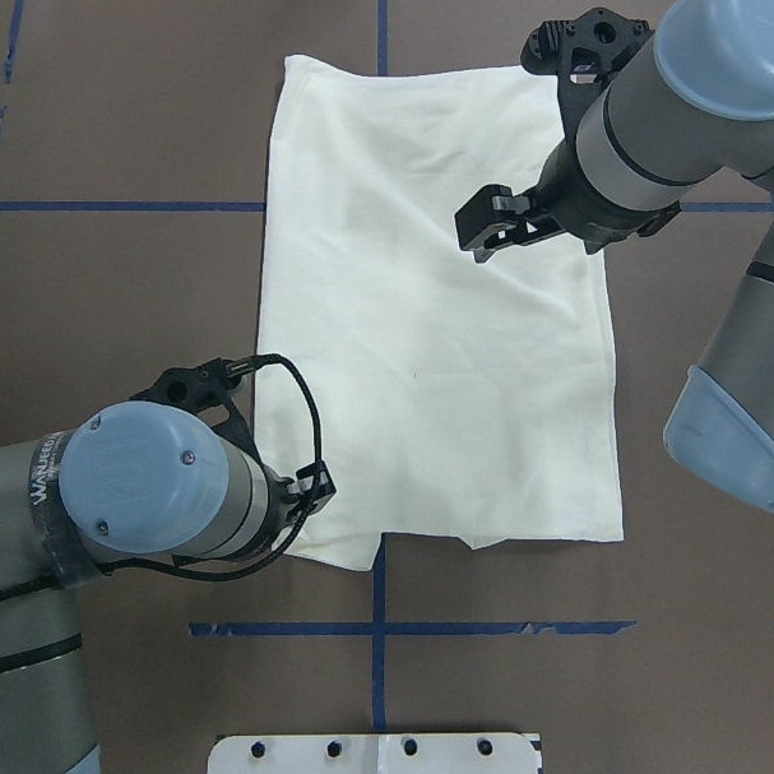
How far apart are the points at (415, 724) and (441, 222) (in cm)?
45.5
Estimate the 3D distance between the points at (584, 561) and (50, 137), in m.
0.68
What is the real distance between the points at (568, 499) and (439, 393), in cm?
14.8
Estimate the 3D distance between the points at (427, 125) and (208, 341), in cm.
31.1
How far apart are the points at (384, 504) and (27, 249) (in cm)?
43.6
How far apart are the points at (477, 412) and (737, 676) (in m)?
0.31
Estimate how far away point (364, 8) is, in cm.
98.5
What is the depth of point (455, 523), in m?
0.77
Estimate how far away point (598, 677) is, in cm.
74.6
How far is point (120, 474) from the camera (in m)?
0.45
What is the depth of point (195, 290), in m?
0.86
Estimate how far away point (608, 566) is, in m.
0.78
